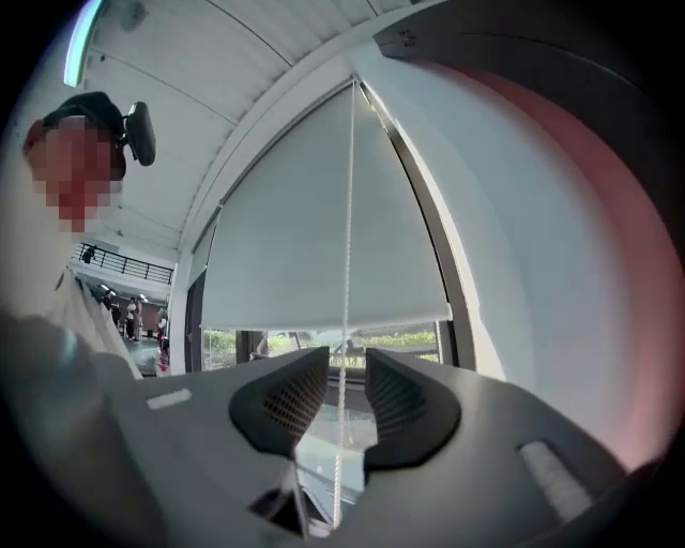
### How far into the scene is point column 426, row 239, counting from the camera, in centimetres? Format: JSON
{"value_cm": 31.4}

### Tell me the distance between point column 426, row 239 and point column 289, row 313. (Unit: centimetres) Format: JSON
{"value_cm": 41.1}

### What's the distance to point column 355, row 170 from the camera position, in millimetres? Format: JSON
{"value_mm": 454}

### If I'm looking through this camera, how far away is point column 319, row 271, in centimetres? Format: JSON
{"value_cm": 42.9}

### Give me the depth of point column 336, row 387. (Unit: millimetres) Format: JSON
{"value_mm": 402}

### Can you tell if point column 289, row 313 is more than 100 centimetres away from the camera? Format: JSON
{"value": false}

